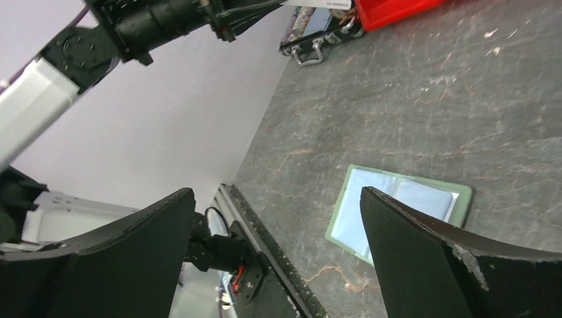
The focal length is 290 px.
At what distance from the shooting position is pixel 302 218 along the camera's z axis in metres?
0.444

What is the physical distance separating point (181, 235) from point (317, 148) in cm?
37.1

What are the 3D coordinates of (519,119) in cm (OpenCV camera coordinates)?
(20.1, -3.4, 23.8)

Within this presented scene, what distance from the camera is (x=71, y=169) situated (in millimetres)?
660

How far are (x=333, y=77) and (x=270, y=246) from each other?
1.046ft

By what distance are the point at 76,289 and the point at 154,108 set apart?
2.292 feet

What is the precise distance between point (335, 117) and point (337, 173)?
10.4 centimetres

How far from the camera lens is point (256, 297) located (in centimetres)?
46.7

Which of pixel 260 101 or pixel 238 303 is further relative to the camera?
pixel 260 101

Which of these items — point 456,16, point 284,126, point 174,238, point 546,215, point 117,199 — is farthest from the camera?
point 117,199

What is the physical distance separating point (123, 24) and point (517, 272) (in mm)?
408

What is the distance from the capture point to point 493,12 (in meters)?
0.293

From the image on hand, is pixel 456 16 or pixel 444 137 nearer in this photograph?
pixel 444 137

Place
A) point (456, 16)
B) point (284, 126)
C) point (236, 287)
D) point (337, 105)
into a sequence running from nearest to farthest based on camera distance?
point (456, 16)
point (337, 105)
point (236, 287)
point (284, 126)

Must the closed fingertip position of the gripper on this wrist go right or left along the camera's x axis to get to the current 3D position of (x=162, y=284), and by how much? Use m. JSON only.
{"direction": "left", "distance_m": 0.044}

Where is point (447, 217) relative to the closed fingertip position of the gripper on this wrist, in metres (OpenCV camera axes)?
(0.151, 0.034, 0.103)

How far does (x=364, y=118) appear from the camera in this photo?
1.321ft

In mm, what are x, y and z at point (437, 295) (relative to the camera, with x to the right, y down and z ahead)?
(43, 37, 78)

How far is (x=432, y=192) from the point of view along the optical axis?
27.0cm

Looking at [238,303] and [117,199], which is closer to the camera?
[238,303]

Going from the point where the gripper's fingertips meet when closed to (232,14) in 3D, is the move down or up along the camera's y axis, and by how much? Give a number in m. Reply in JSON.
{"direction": "up", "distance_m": 0.189}

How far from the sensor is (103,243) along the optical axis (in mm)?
77

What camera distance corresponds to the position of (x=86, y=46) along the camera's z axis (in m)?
0.326

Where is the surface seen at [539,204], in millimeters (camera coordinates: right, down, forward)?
(189, 32, 207)

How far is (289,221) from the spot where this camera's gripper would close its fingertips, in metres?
0.334

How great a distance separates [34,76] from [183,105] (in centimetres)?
39.8

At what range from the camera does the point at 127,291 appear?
8.4cm
